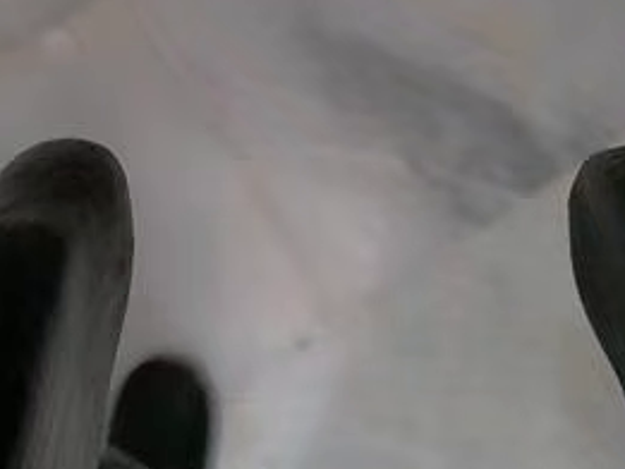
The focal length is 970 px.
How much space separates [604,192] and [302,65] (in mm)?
577

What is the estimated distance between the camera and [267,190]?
0.66 meters

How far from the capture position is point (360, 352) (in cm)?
66.5

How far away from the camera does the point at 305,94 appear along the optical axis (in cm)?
66.3

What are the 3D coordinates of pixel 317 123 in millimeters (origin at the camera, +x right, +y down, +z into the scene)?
(3, -77, 664)

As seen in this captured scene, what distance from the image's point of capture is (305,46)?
0.66 metres

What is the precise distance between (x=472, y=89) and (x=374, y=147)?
80mm

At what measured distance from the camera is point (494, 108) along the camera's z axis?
67.9 cm

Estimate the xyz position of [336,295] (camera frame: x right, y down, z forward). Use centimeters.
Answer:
(1.5, 4.0, 66.4)

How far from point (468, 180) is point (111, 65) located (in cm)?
25.8

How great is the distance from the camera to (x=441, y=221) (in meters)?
0.67

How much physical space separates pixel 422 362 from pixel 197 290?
15.8cm

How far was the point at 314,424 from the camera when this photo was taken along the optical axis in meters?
0.66

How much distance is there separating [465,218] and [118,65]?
260 millimetres

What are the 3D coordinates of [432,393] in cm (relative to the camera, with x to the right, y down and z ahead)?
(7.8, 10.4, 67.0)

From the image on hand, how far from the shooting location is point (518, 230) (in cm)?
68.0

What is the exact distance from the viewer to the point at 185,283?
653 millimetres

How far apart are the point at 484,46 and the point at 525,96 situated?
0.04 meters
